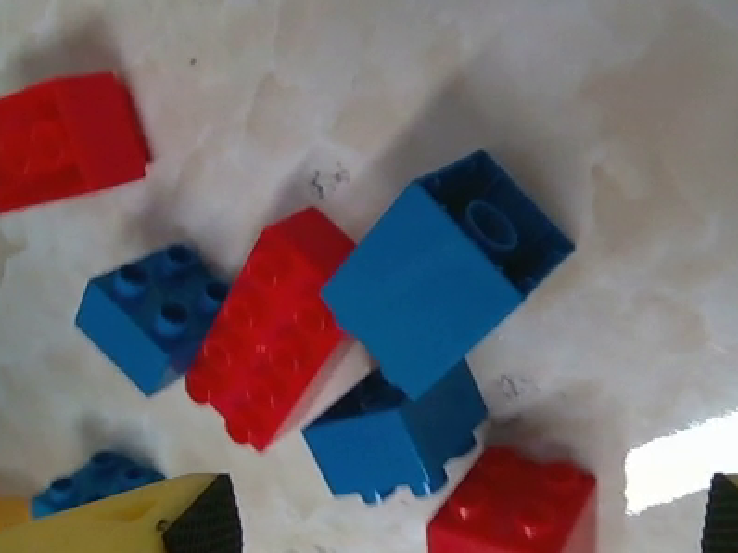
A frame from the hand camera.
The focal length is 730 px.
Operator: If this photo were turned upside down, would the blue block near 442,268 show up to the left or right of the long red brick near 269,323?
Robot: left
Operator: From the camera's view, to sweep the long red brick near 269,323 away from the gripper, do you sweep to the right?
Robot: no
